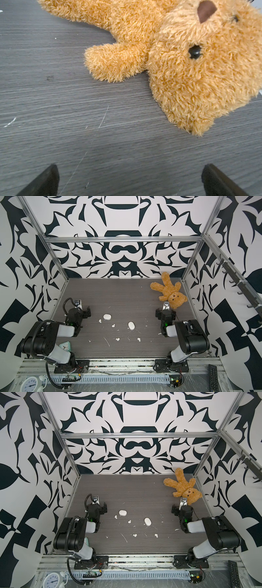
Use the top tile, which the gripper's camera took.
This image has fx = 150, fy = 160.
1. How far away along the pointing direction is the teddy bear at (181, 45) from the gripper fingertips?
0.076m
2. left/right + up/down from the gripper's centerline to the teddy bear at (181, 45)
right: 0.048m, then up: 0.059m
